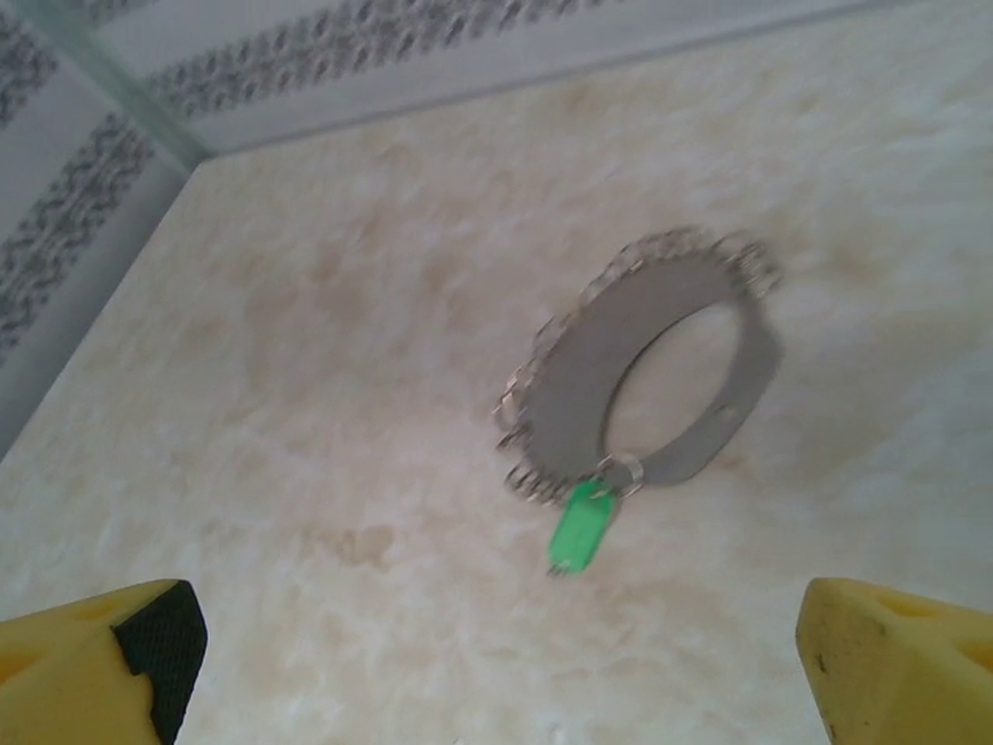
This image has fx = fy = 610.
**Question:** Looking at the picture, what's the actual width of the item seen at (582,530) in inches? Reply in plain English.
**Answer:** Somewhere near 0.9 inches.

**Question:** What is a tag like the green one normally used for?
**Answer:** It is normally used to label or identify keys or other items.

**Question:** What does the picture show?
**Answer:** A flat gray ring-shaped object edged with small metal loops, with a green tag attached, lies on a mottled beige surface near patterned tiles, with yellow gripper fingers at the bottom corners.

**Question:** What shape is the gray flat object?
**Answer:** A curved ring with an open center

